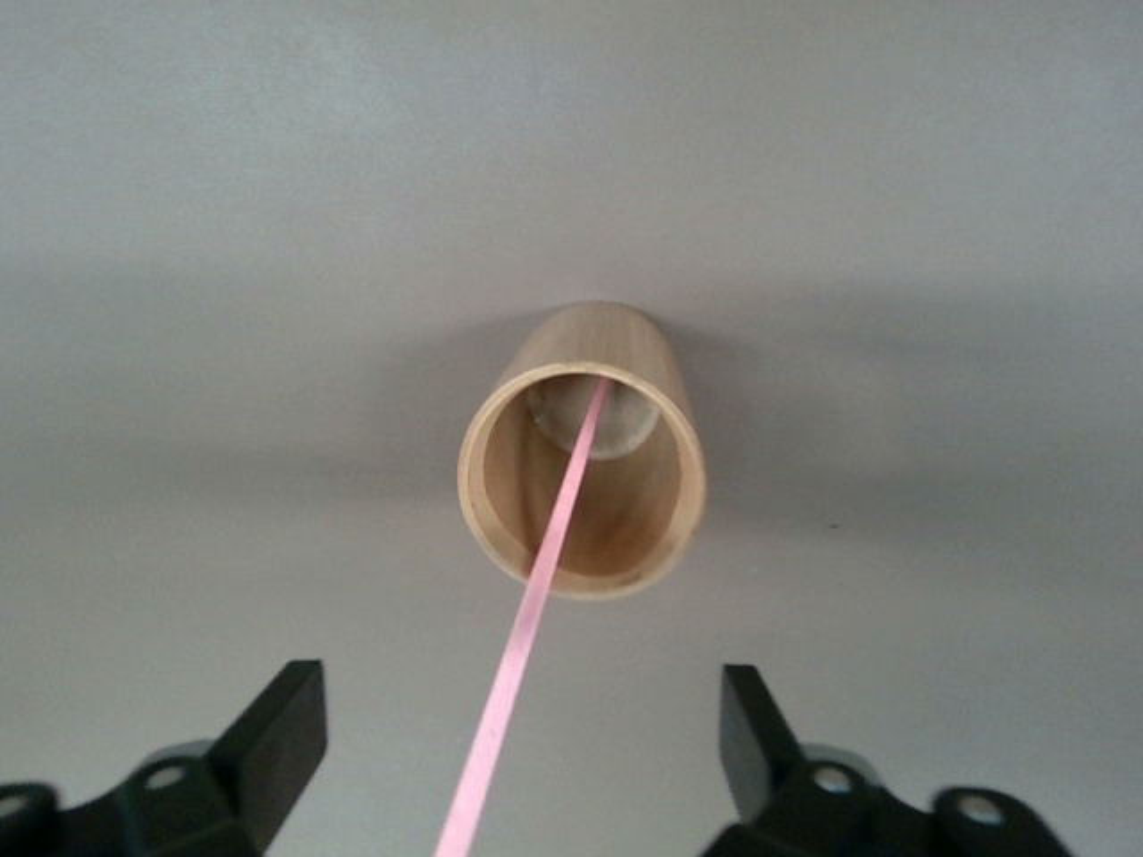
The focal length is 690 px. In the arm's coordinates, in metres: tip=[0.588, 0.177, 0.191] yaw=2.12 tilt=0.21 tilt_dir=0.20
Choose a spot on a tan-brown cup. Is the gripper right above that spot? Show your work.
Tan-brown cup: at (542, 424)
Spot straight below the gripper: (557, 539)
Gap right in the image ≈ -0.017 m
Gap up in the image ≈ 0.008 m
Image right, in the arm's axes = (cos(yaw), sin(yaw)) = (cos(2.12), sin(2.12)) = (-0.522, 0.853)
Image up, in the arm's axes = (-sin(yaw), cos(yaw)) = (-0.853, -0.522)
Move = gap right × image right + gap up × image up = -0.017 × (-0.522, 0.853) + 0.008 × (-0.853, -0.522) = (0.002, -0.019) m
Target = tip + move = (0.588, 0.177) + (0.002, -0.019) = (0.590, 0.158) m
Length of the move = √(0.002² + (-0.019)²) = 0.019 m
Lined up (within 0.02 m)? 0.019 < 0.02, so yes
